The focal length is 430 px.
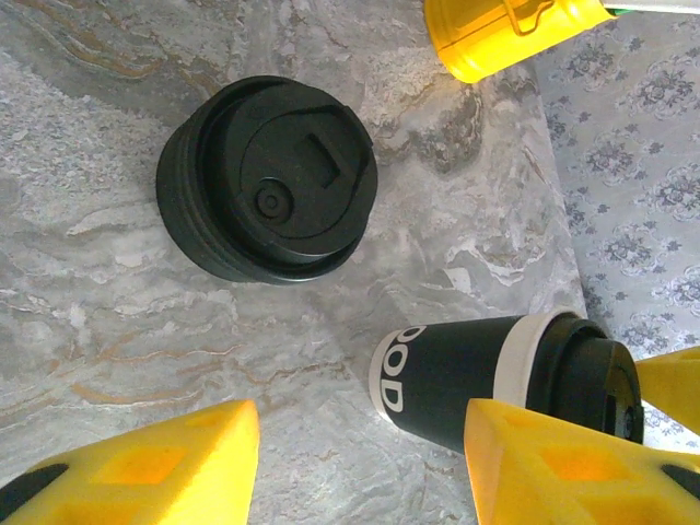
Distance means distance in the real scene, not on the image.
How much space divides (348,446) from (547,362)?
129 millimetres

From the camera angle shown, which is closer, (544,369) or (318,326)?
(544,369)

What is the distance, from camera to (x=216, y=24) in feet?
0.72

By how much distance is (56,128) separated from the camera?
0.17 metres

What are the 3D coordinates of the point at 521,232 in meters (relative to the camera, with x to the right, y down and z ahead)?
(0.160, -0.030, 0.414)

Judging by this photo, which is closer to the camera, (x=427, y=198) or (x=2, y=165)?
(x=2, y=165)

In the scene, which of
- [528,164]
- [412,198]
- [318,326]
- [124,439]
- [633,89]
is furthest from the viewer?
[633,89]

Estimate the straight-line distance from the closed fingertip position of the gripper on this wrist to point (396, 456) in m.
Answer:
0.21

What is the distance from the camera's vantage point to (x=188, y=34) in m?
0.21

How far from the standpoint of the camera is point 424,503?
11.48 inches

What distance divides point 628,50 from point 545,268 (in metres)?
0.27

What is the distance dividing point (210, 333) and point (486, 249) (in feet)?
0.82

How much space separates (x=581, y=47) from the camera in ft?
1.65

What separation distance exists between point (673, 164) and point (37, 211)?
576 mm

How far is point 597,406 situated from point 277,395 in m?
0.15

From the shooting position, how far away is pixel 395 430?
0.28 meters

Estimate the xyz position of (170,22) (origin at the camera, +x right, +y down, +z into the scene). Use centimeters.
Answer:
(-8.9, -11.5, 20.3)

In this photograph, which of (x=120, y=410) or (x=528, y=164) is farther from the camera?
(x=528, y=164)

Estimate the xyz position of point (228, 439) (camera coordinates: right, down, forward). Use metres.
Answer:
(-0.022, 0.031, 0.074)

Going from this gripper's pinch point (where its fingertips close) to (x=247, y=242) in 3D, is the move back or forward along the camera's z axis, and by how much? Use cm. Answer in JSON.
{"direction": "forward", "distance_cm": 7.0}

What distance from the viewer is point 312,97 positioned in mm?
178

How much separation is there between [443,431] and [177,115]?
0.20 m

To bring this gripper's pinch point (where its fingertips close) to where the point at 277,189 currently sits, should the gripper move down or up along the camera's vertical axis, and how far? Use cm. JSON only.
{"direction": "up", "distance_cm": 6.4}

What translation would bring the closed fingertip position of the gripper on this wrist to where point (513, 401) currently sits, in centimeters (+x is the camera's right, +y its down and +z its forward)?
(6.6, 2.4, 8.9)

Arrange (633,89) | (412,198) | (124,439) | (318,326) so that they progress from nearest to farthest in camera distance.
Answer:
(124,439)
(318,326)
(412,198)
(633,89)

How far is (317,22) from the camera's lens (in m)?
0.27

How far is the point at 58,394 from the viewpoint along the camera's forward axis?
16.2 cm
